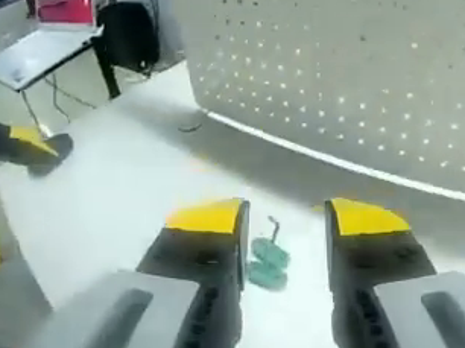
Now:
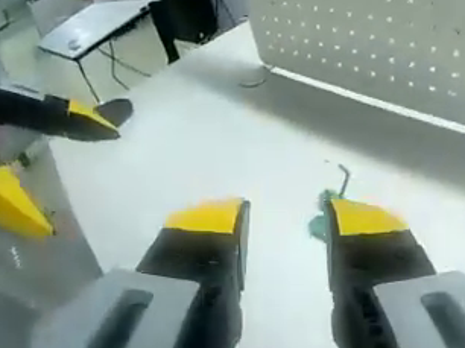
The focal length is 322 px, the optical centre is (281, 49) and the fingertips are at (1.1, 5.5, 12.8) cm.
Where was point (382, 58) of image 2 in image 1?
[313, 111]
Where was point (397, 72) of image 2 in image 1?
[327, 124]
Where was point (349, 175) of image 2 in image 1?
[278, 226]
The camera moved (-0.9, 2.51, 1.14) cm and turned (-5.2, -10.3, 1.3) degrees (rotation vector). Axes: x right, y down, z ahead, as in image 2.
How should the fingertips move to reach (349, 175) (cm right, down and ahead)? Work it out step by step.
Match in image 1: (278, 226)
Lens distortion: too large to triangulate
Estimated depth ~ 31.8 cm
Right of the camera ~ 7.2 cm
Down from the camera ~ 13.4 cm
Offset = (right, down, depth) - fingertips = (7.2, 13.4, 31.8) - (1.1, 5.5, 12.8) = (6.1, 7.9, 19.0) cm
Between the fingers? no
